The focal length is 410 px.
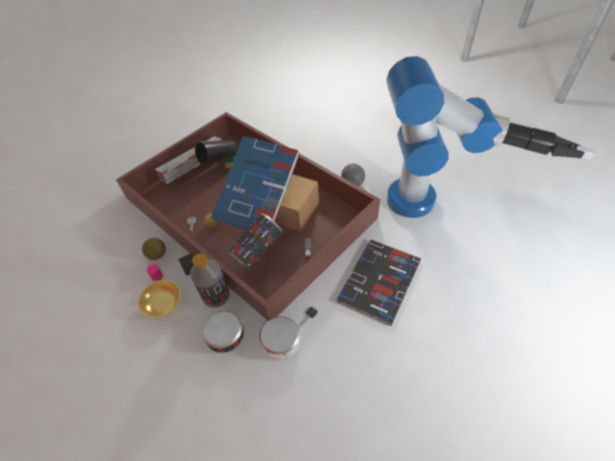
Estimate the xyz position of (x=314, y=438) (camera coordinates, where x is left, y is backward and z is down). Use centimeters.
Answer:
(-1.3, -75.0, 38.5)

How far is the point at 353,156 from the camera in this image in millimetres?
1238

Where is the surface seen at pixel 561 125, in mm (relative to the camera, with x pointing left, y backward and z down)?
(-801, -1277, -332)

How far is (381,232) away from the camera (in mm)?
1045

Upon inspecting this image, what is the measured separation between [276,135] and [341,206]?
0.38 metres

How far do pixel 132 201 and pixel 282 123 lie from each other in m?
0.54

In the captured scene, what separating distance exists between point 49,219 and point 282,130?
28.92 inches

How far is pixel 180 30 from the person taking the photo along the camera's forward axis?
1.84 m

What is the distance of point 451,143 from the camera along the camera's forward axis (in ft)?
4.10

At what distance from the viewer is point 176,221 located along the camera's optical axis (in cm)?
110.3

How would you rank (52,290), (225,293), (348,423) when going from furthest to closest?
1. (52,290)
2. (225,293)
3. (348,423)

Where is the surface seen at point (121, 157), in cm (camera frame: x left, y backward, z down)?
(59.2, -129.1, -23.1)

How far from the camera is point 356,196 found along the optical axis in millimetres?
1064

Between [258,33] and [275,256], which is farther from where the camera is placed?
[258,33]

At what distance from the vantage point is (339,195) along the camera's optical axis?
1.11 metres

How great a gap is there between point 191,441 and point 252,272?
0.38 m

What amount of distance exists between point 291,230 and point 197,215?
26.9 cm

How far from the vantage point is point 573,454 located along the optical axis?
2.334 feet

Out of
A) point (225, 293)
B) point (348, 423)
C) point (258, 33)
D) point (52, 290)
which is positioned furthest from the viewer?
point (258, 33)

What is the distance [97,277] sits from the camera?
1.00 m

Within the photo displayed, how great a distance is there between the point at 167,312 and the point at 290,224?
14.35 inches

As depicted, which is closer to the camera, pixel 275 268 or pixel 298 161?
pixel 275 268

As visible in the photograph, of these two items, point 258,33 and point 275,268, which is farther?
point 258,33
